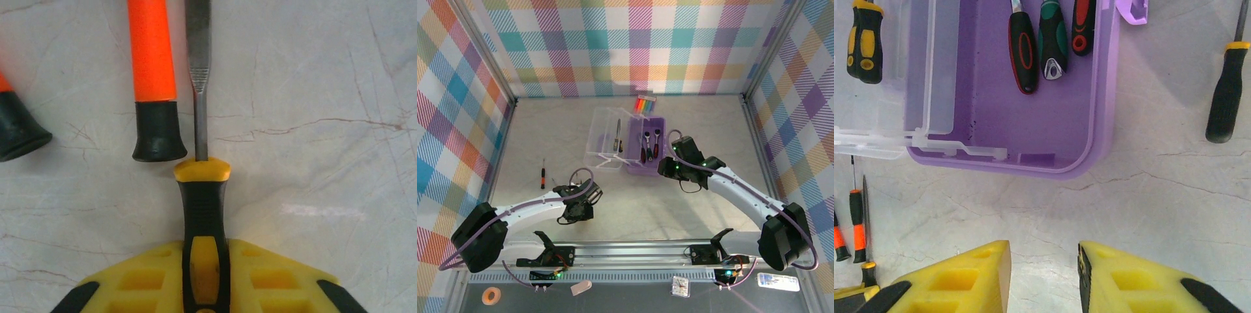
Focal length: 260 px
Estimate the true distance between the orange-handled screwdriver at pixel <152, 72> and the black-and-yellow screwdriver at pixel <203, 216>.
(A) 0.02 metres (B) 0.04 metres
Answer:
(B) 0.04 metres
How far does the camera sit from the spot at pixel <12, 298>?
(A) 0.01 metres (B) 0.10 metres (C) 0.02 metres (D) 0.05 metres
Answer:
(B) 0.10 metres
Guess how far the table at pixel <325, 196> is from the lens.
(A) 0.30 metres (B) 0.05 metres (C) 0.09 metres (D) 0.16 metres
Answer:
(C) 0.09 metres
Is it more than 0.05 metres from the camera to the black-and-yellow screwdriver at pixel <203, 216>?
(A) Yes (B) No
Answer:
(A) Yes
